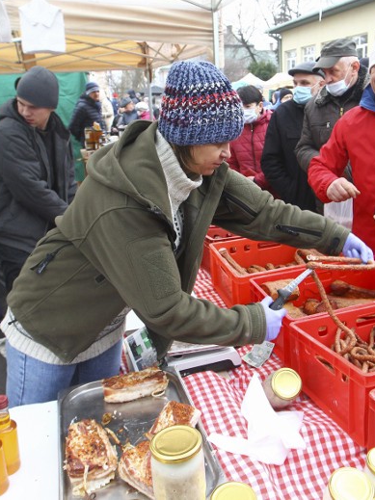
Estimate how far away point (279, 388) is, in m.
1.732
